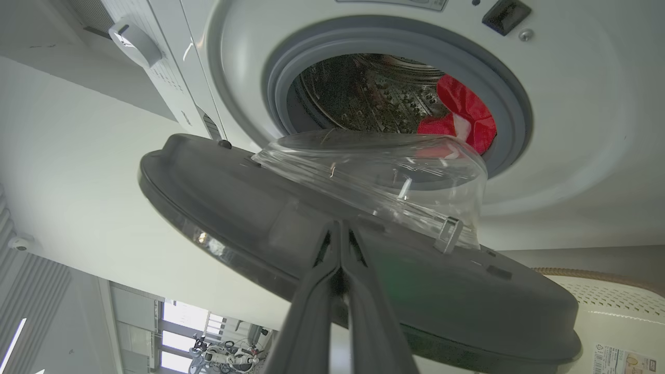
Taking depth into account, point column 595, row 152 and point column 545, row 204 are 5 inches apart.
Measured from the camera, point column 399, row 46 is 8 inches away.
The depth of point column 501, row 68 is 8 inches.
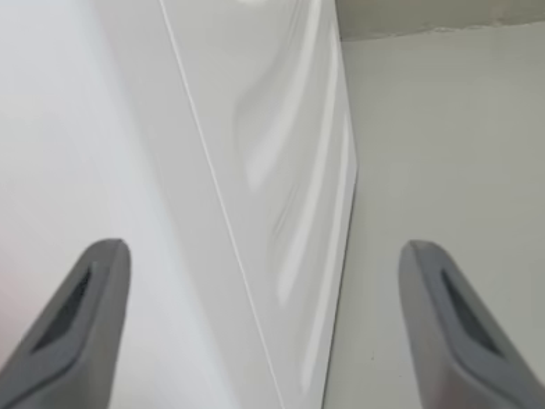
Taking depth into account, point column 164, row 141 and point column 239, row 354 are 5 inches apart.
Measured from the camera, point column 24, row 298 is 12 inches away.
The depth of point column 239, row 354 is 14 inches.
